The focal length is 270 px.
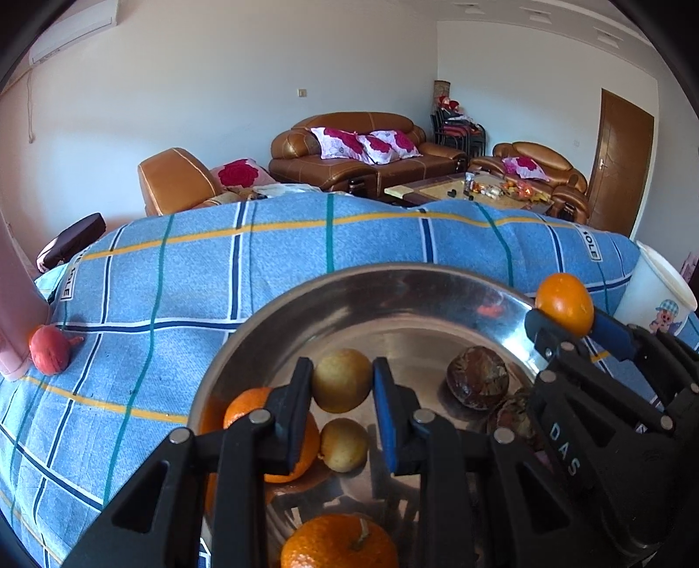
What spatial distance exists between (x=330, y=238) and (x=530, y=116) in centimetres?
416.9

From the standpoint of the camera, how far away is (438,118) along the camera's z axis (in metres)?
3.03

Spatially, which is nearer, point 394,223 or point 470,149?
point 394,223

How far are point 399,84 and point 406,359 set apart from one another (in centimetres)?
389.5

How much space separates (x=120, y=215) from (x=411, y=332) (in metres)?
2.42

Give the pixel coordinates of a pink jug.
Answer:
(15, 314)

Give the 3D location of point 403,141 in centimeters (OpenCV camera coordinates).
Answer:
(65.6, -167.4, 244.2)

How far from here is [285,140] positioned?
6.724ft

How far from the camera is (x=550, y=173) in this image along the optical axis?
223.5 cm

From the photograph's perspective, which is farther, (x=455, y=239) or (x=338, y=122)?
(x=338, y=122)

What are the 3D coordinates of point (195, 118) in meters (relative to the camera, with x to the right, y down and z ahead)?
(-1.211, -1.487, 1.588)

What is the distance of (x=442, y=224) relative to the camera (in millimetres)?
205

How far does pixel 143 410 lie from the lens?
0.14 metres

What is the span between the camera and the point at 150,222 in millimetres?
217

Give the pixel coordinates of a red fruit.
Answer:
[50, 356]

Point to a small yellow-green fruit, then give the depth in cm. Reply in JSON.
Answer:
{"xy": [342, 379], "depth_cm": 10.4}

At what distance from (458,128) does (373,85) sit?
1271mm

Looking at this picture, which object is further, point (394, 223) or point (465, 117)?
point (465, 117)

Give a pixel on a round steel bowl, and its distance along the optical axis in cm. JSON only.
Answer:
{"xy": [393, 283], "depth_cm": 18.9}

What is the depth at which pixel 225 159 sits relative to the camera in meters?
1.97

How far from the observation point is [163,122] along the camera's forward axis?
142.5cm
